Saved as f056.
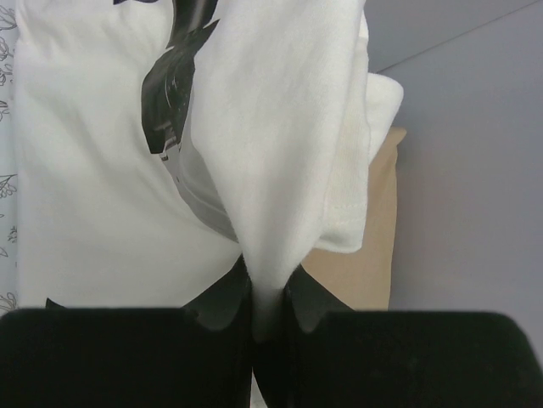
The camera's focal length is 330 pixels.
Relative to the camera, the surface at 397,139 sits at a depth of 0.36m.
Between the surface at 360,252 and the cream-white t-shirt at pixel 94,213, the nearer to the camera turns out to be the cream-white t-shirt at pixel 94,213.
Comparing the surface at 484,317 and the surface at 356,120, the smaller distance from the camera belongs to the surface at 484,317.
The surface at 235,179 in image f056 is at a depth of 0.12m.
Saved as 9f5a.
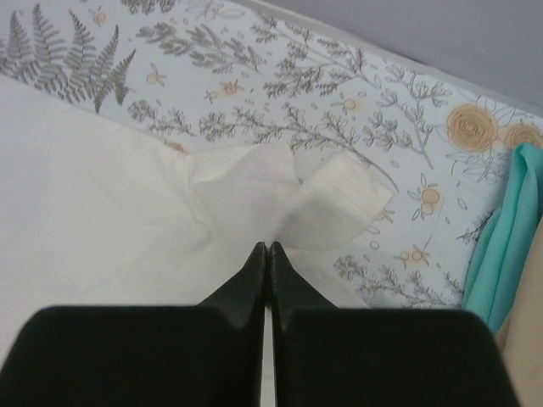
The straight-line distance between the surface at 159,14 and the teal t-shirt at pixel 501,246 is 0.32m.
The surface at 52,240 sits 0.24m from the camera.
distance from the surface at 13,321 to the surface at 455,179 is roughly 0.34m
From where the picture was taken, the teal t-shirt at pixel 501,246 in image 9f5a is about 0.23m away.
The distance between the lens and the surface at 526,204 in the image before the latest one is 0.28m.
